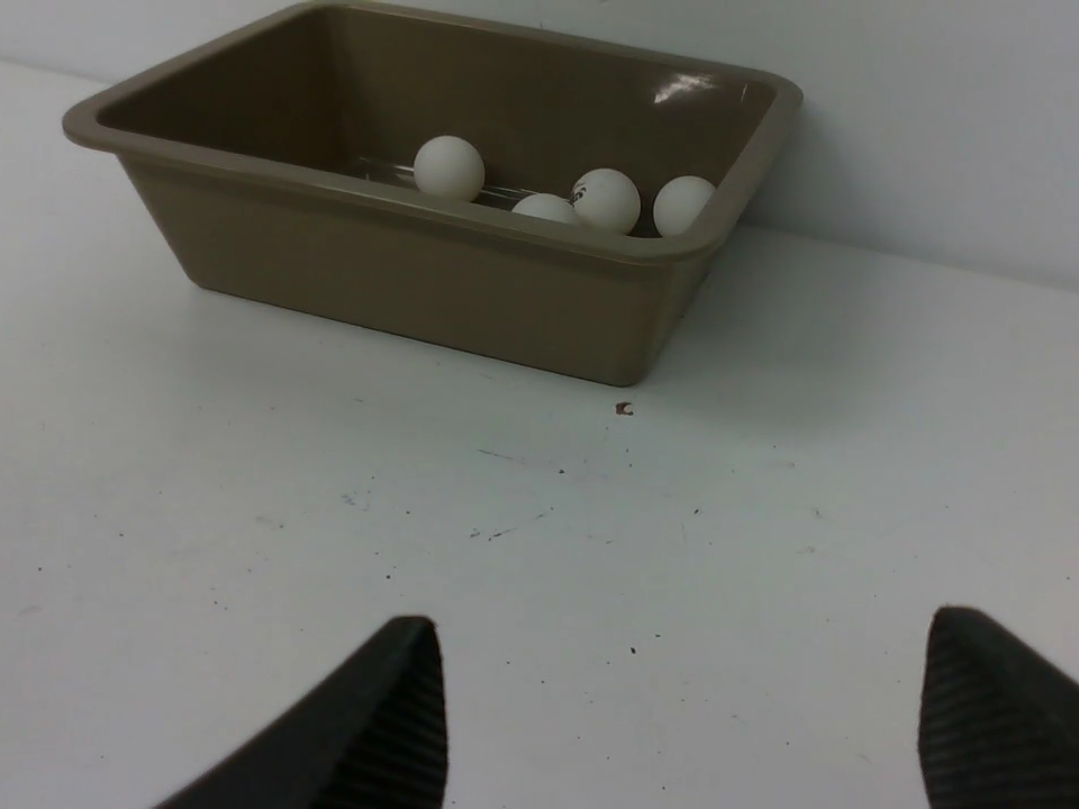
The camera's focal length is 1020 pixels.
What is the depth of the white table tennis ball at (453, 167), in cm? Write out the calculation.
Actual size ≈ 3.9 cm
Edge pixels: (415, 161), (484, 172)
Size in the image = √((484 - 415)² + (172 - 161)²) = 70 px
Depth = focal length · actual size / size in the image = 1020 · 3.9 / 70 = 56.8 cm
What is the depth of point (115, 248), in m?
0.546
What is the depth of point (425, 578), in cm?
37.7
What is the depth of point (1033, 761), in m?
0.089
